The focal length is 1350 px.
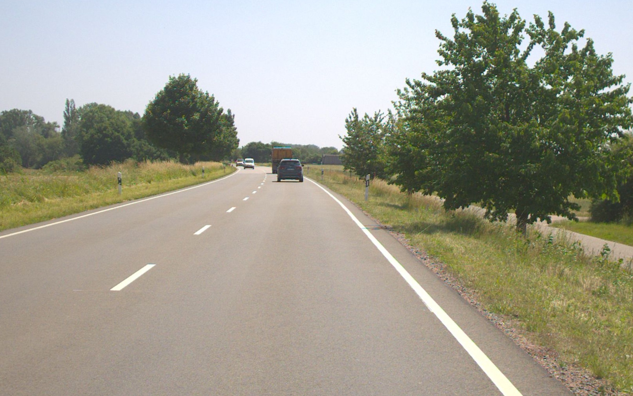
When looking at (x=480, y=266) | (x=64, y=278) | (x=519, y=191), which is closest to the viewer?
(x=64, y=278)

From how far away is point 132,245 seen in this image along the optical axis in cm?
2339

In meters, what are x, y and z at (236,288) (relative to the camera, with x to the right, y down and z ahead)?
(-0.95, 1.05, 15.93)

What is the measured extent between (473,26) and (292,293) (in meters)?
19.4

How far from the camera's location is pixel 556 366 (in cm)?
1018

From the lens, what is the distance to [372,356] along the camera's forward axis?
35.4 feet

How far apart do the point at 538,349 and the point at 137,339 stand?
11.1ft

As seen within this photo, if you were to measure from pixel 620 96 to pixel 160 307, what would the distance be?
64.0 feet

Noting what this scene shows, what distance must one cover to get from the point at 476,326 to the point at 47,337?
387cm

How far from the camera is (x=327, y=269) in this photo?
18776 mm

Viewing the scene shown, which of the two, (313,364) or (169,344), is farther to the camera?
(169,344)

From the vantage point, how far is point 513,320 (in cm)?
1309

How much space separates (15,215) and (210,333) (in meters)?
21.8

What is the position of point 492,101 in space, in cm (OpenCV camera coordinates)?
(401, -219, 3071)

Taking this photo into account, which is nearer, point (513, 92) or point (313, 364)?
point (313, 364)

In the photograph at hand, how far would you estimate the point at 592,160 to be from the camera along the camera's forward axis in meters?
30.9

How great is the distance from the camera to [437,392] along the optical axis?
349 inches

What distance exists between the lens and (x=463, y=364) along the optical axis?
10.1 m

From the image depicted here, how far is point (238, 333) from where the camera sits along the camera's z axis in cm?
1190

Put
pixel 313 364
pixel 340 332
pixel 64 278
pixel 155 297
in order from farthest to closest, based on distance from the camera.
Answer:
pixel 64 278 → pixel 155 297 → pixel 340 332 → pixel 313 364

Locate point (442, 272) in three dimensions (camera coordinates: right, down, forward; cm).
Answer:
(173, 101, 1844)

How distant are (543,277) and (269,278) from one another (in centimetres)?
444
